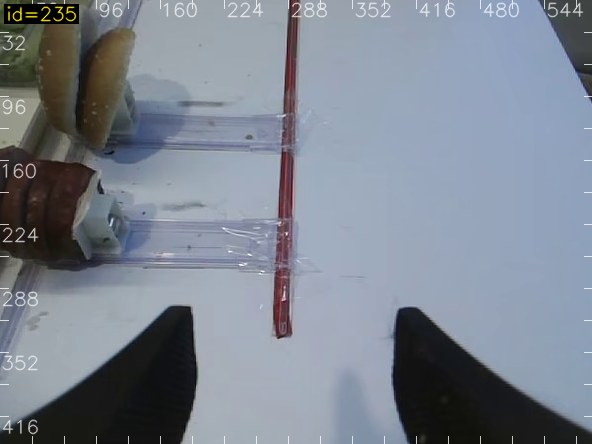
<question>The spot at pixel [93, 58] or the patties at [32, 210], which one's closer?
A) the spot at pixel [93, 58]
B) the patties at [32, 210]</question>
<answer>B</answer>
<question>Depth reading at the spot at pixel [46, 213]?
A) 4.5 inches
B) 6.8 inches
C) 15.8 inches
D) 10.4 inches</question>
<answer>D</answer>
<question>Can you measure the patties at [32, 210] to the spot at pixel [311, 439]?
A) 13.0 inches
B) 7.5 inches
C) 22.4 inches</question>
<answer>B</answer>
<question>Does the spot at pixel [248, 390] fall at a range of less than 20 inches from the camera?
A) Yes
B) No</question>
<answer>A</answer>
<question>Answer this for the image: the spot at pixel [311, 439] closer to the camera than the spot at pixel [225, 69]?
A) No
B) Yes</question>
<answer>B</answer>
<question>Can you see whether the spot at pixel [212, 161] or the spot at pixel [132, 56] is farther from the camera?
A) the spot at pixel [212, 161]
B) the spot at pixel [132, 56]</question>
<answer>B</answer>
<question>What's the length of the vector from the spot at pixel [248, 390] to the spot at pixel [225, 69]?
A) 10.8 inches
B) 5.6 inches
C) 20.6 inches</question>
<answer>A</answer>
